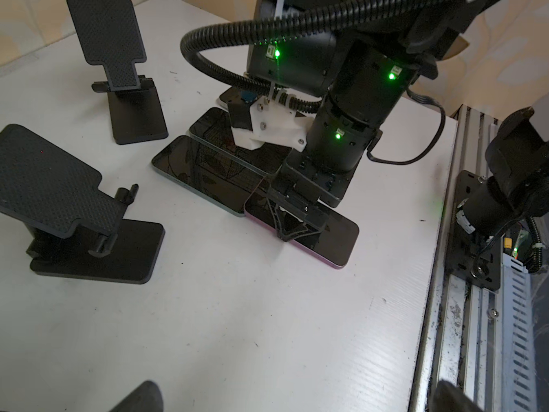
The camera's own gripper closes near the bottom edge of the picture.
For a straight-on approach to the phone stand at (26, 179), what lateral and vertical repositioning does the gripper need first? Report lengths in mm. Answer in JSON. Use signs: + is right and down.
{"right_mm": -208, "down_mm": -33}
Robot, how far forward along the approach axis is the phone stand at (26, 179) from your fingertips? Report lengths in mm. Answer in JSON.
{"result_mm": 150}
